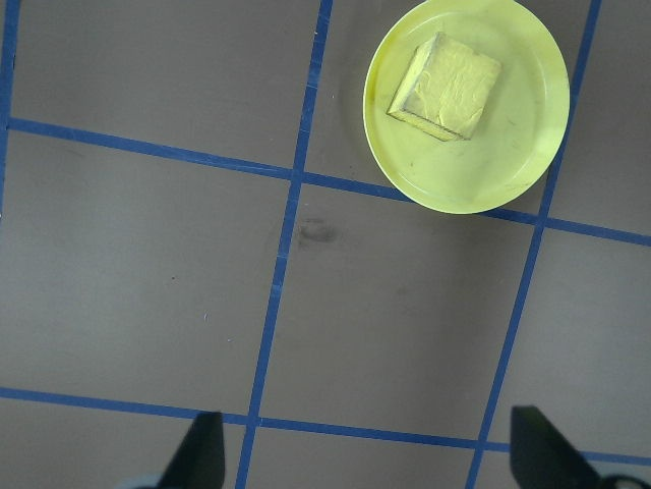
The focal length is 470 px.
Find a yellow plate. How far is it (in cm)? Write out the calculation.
Pixel: (458, 177)
Opposite edges: (363, 106), (568, 106)
Span in pixels = 568 - 363 = 205 px
Physical span ≈ 18.3 cm
Distance from the camera = focal length · physical span / span in pixels = 470 · 18.3 / 205 = 42.0 cm
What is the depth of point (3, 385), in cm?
42.0
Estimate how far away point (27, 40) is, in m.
0.371
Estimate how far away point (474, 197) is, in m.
0.430
